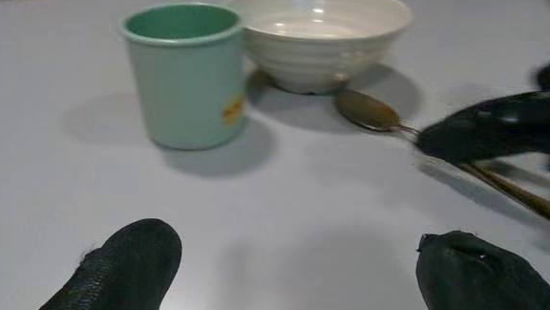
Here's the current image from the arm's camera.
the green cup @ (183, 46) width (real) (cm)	8
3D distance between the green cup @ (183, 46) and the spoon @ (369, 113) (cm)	16
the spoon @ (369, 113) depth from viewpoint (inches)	13
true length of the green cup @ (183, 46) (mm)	115
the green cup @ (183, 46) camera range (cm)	24
